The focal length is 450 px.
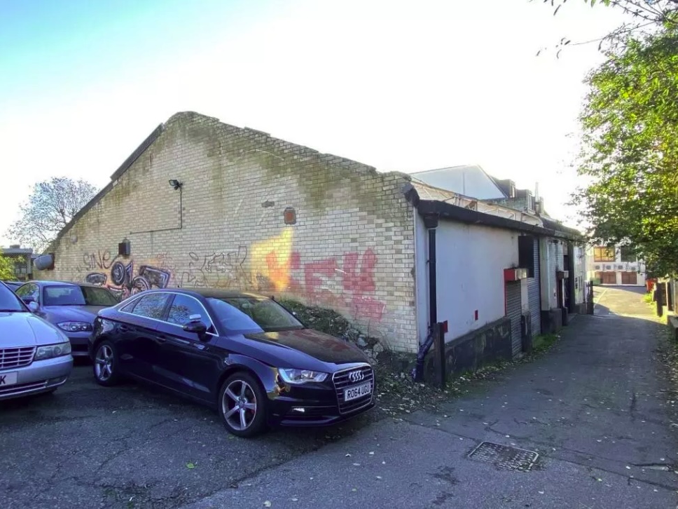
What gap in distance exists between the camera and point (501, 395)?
296 inches

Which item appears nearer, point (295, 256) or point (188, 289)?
point (188, 289)

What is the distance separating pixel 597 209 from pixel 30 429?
13.3 m

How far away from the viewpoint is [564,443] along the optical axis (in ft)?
17.3

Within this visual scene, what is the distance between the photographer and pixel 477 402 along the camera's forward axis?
22.8 feet

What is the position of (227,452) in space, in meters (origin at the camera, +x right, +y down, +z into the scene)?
(-1.06, 1.87, 4.26)

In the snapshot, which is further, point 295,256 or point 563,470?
point 295,256

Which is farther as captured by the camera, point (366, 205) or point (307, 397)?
point (366, 205)

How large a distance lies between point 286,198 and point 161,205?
4.53m

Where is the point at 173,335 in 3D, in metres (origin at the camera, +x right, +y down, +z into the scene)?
(-2.00, 0.98, 5.44)

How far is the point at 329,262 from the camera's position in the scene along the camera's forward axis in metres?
8.53

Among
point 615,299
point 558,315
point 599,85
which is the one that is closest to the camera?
point 599,85

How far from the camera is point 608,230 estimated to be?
1122 centimetres

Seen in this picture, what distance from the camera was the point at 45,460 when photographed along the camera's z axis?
3892 mm

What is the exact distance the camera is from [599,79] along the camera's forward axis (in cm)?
960

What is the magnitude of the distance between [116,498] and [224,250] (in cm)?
736

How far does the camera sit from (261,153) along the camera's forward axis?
9751mm

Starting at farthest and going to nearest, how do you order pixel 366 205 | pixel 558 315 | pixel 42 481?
pixel 558 315
pixel 366 205
pixel 42 481

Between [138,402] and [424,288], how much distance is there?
455 centimetres

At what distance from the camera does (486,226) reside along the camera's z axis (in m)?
10.0

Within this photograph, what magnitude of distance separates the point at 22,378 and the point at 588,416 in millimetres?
7186

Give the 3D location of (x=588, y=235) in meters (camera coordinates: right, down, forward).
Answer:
(7.22, -0.56, 12.99)

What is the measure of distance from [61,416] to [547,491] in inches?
196
